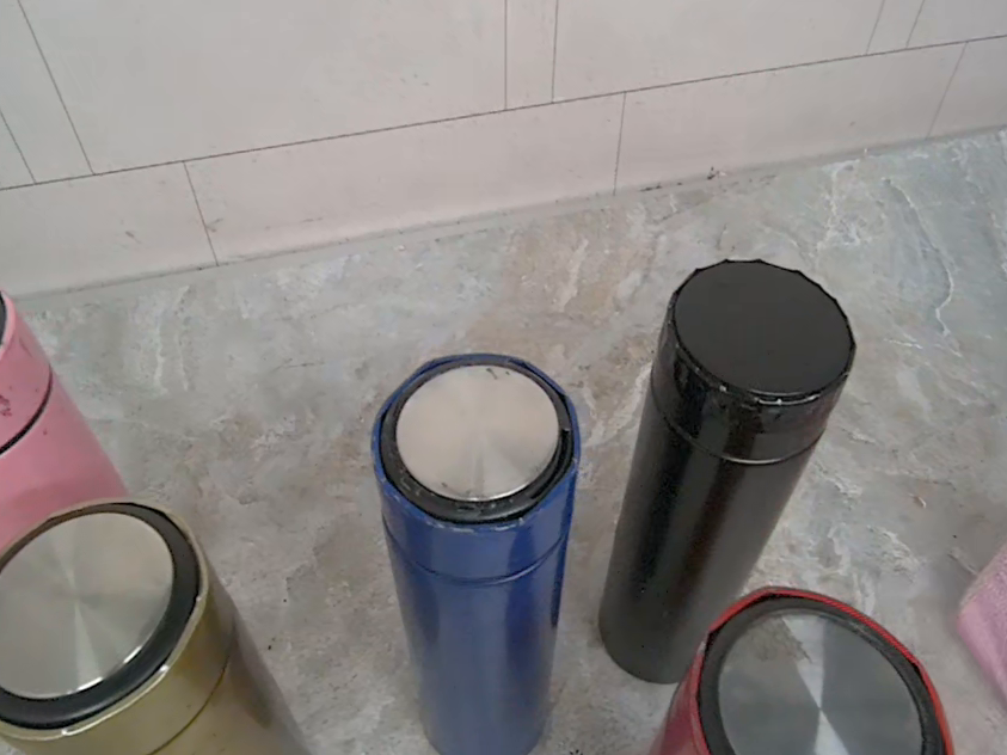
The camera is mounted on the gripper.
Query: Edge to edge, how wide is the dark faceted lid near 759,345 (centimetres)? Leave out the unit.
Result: 5.9
